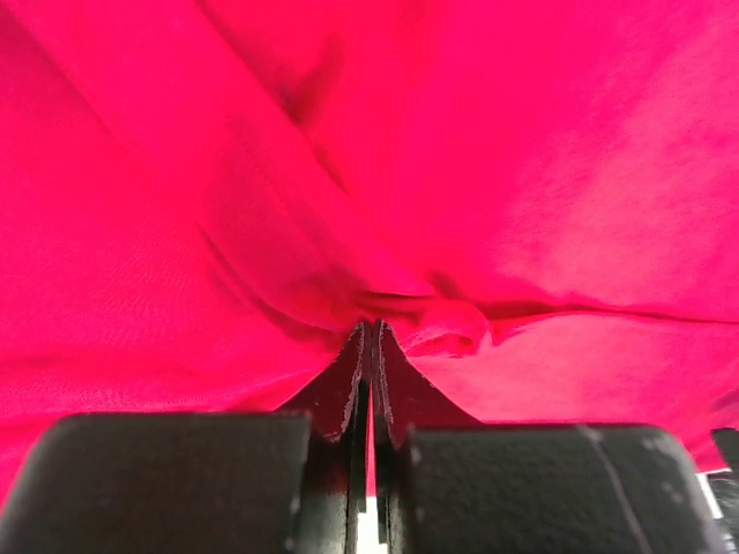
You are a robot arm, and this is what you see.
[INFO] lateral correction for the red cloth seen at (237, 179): left
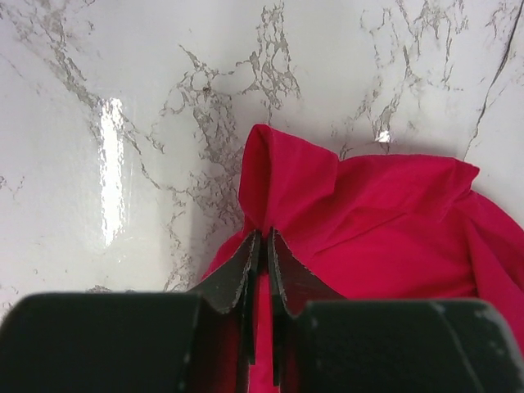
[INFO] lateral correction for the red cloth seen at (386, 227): right
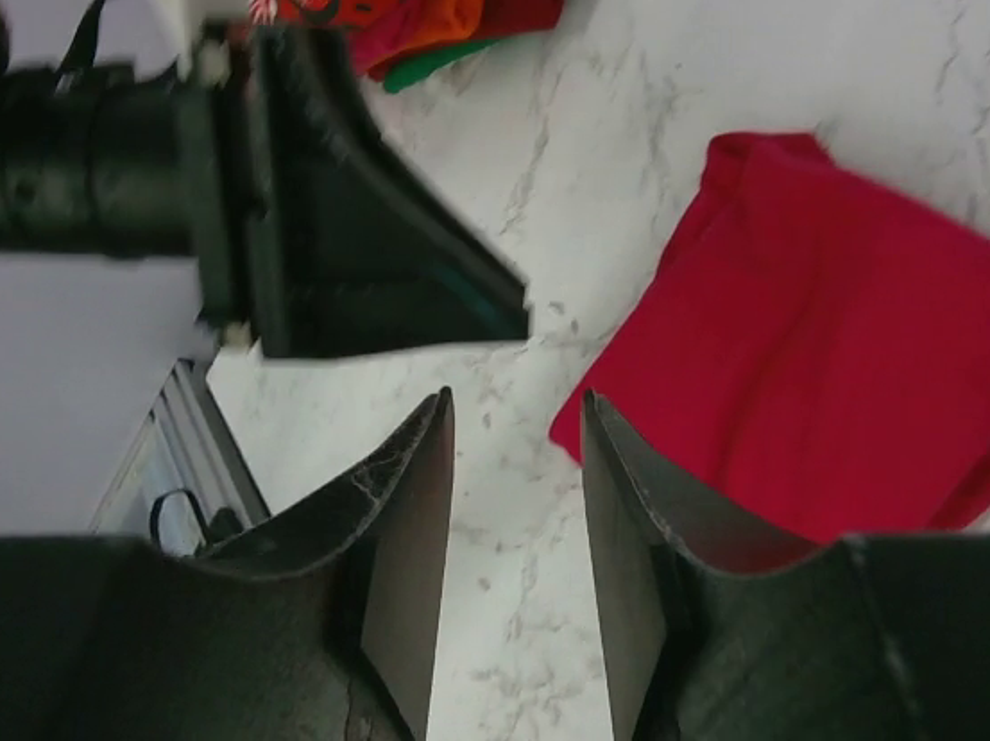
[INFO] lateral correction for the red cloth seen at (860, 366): right
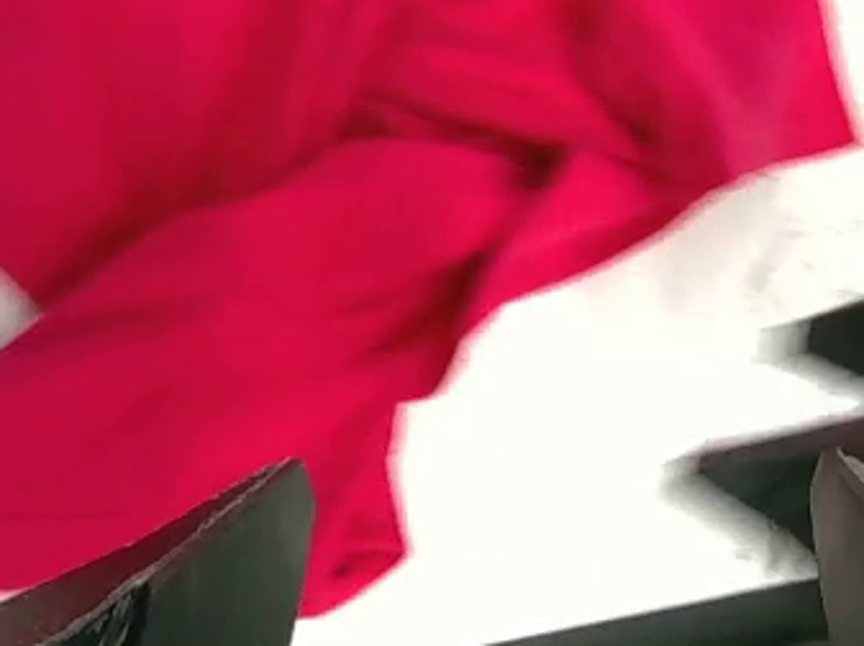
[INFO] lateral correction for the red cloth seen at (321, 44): left
